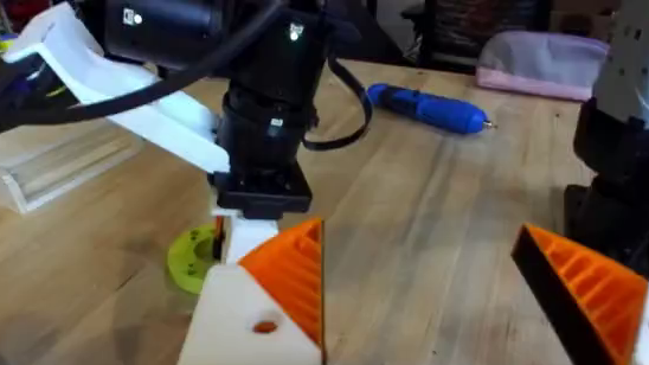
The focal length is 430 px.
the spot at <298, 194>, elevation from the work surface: 0.129 m
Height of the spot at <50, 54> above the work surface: 0.227 m
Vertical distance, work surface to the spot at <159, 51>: 0.221 m
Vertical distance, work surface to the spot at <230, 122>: 0.175 m
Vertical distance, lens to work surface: 0.290 m
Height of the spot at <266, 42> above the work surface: 0.225 m
